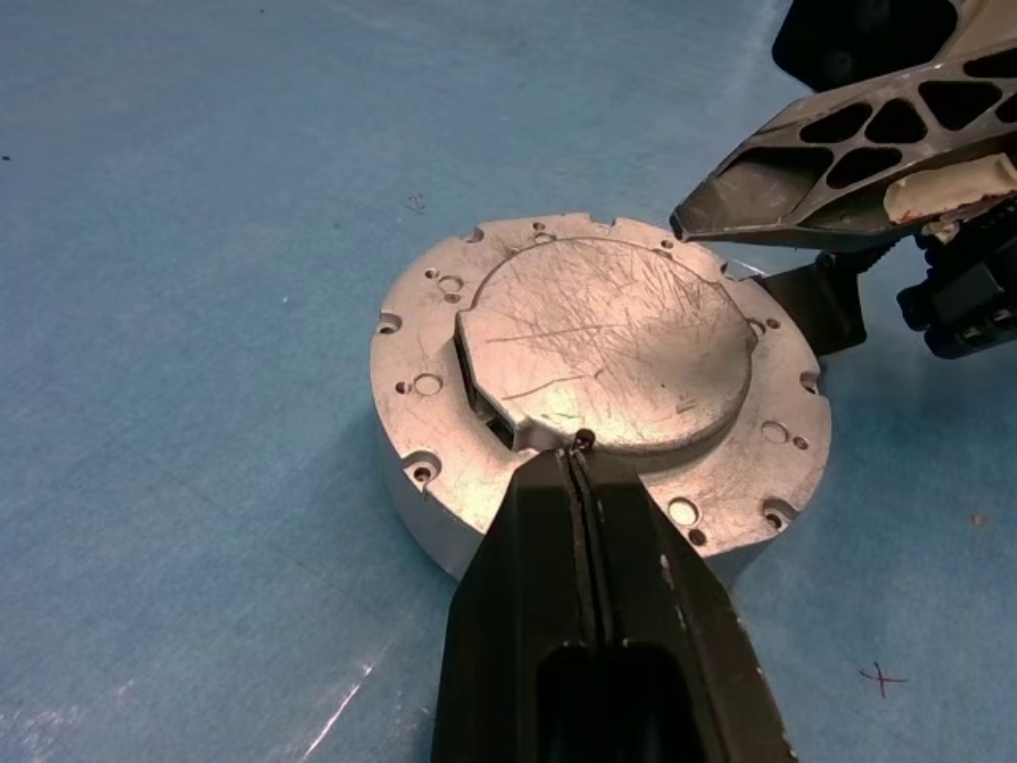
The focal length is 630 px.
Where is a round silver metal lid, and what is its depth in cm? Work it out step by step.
Position in the image: (531, 333)
Opposite edges: (377, 407), (817, 369)
Apparent size = √((817 - 377)² + (407 - 369)²) = 442 px
Physical size ≈ 8.6 cm
Depth = focal length · physical size / apparent size = 630 · 8.6 / 442 = 12.3 cm
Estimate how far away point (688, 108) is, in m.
0.300
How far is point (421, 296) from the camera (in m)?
0.130
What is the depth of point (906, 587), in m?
0.141
